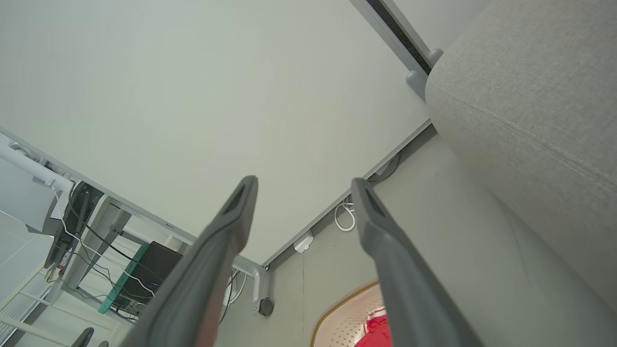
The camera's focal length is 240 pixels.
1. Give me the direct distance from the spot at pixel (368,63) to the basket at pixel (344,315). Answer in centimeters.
64.3cm
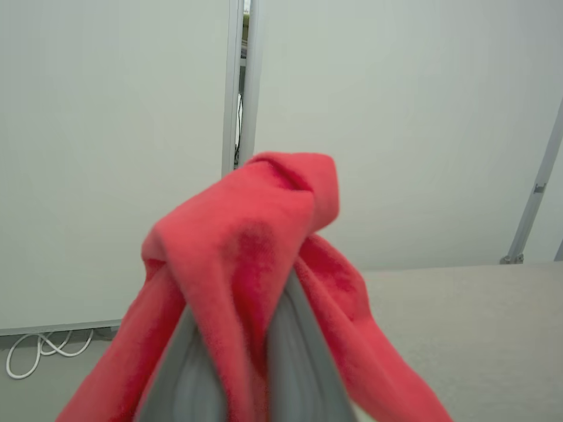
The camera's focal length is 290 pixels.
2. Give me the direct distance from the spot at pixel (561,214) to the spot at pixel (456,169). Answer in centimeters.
50.7cm
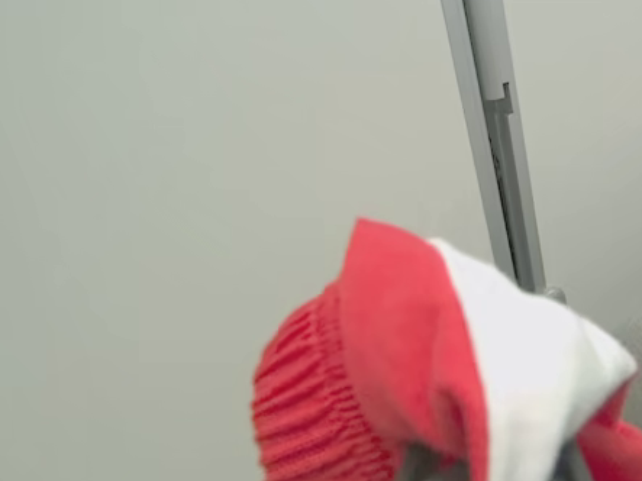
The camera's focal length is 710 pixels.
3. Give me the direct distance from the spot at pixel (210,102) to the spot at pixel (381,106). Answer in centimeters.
16.1cm
